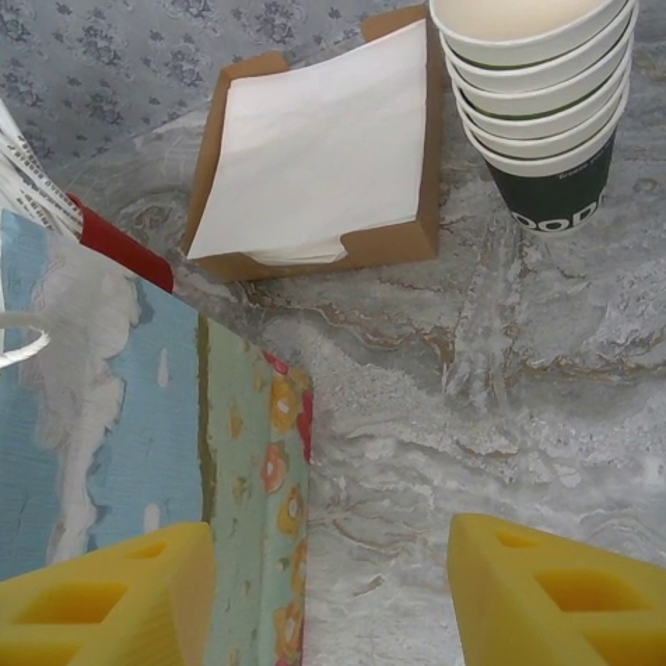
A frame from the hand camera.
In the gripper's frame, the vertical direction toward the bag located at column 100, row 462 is down.
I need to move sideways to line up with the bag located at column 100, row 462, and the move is 0.094 m to the left.
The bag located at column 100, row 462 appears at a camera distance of 0.228 m.
